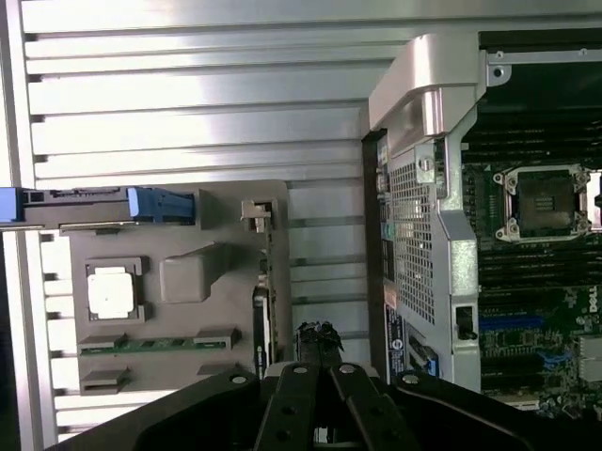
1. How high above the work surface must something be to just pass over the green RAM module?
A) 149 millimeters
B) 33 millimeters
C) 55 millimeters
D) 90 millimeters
B) 33 millimeters
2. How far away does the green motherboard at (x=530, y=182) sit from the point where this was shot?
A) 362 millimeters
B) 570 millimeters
A) 362 millimeters
